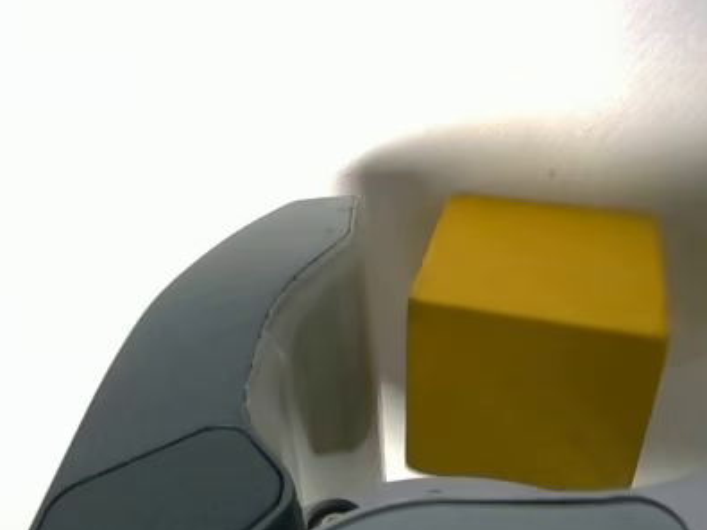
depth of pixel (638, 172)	5.1 inches
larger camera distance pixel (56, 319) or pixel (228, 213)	pixel (56, 319)
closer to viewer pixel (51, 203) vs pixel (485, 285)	pixel (485, 285)
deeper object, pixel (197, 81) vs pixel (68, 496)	pixel (197, 81)
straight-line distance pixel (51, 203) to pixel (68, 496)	5.0 inches
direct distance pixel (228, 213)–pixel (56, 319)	3.0 inches
